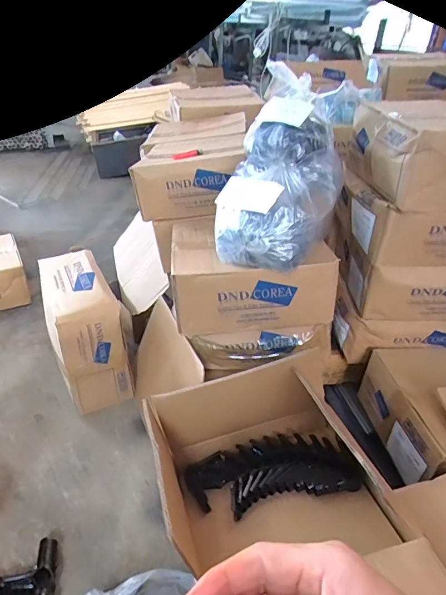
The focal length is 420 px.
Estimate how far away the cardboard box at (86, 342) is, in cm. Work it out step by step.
Edge pixels: (65, 254), (115, 405)
Physical span ≈ 39.8 cm
Span in pixels = √((115 - 65)² + (405 - 254)²) = 159 px
Depth = focal length · physical span / span in pixels = 420 · 39.8 / 159 = 105.1 cm
